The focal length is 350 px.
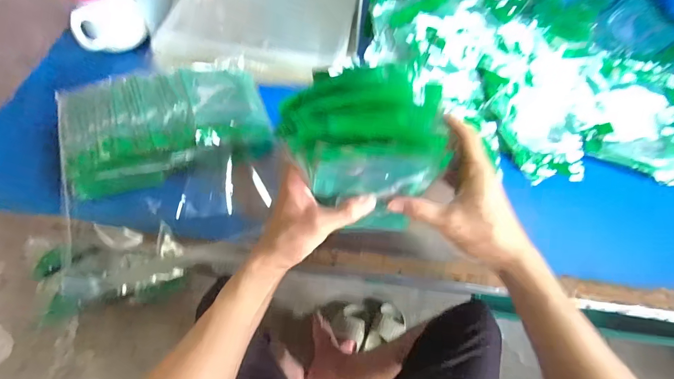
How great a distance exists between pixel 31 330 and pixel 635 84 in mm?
1610

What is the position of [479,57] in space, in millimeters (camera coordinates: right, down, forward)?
(233, -216, 573)

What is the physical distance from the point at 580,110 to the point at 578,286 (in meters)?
0.29

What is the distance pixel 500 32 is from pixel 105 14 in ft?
2.10

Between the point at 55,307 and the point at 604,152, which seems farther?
the point at 55,307

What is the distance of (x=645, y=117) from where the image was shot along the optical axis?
56.4 cm

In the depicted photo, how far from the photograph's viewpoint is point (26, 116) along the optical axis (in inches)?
22.85

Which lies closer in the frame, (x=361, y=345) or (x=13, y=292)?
(x=361, y=345)

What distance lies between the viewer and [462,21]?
578 millimetres

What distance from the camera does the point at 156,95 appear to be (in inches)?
19.09

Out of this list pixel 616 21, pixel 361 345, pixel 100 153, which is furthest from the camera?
pixel 361 345

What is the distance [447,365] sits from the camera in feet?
1.93

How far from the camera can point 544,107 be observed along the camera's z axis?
1.853 ft

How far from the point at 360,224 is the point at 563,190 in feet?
1.43

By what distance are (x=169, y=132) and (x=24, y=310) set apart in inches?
45.22

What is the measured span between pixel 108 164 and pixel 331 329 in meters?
0.79

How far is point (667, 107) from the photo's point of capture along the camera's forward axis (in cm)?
57.0

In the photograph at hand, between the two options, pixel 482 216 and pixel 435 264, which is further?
pixel 435 264

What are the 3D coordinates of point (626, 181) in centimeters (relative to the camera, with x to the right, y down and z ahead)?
(46.7, -1.4, 56.7)

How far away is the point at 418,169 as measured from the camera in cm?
32.8

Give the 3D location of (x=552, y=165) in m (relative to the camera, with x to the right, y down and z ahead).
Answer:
(0.341, -0.037, 0.554)

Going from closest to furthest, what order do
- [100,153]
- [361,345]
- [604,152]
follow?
[100,153] < [604,152] < [361,345]

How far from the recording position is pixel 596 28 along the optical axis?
622mm
